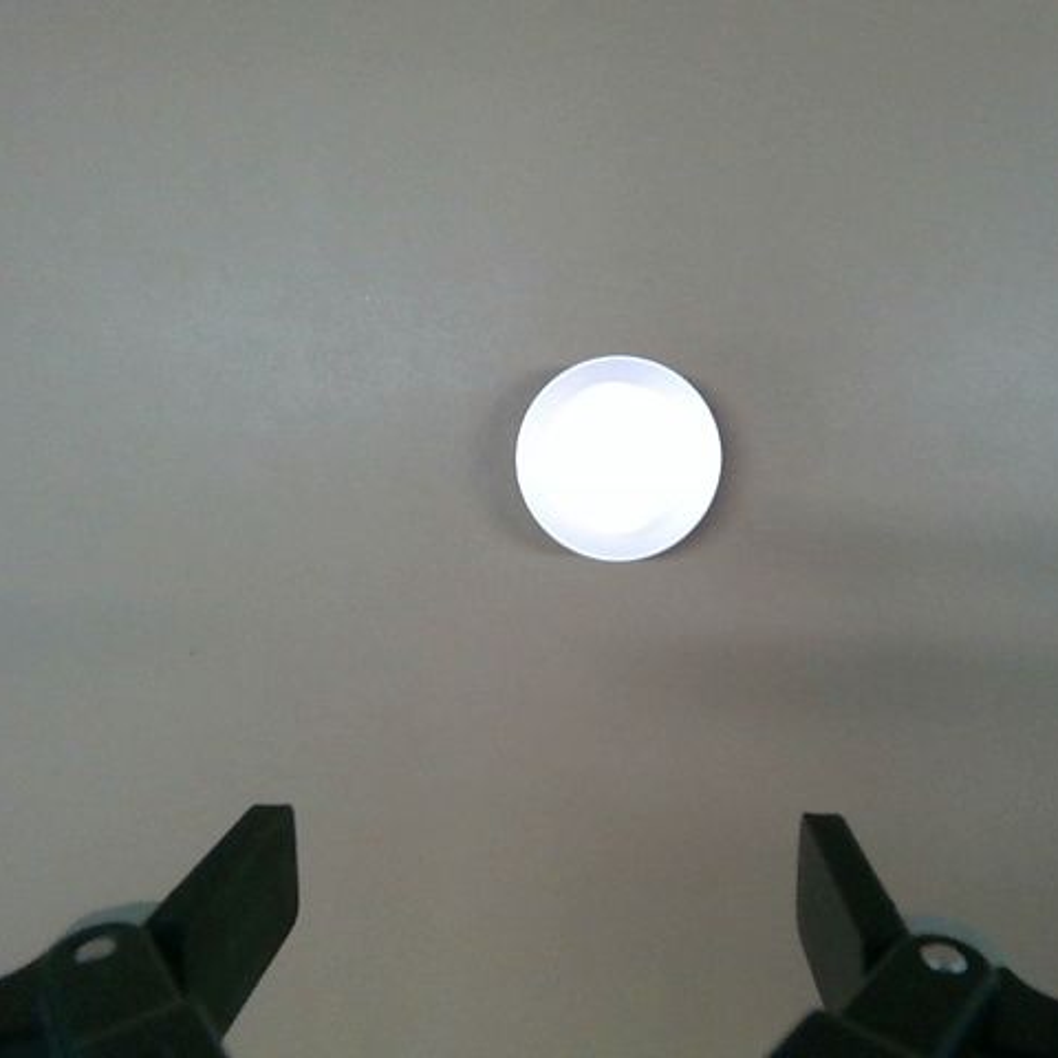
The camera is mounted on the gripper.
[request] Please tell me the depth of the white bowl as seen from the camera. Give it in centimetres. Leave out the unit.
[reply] 54.2
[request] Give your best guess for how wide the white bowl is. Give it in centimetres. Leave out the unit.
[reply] 12.5
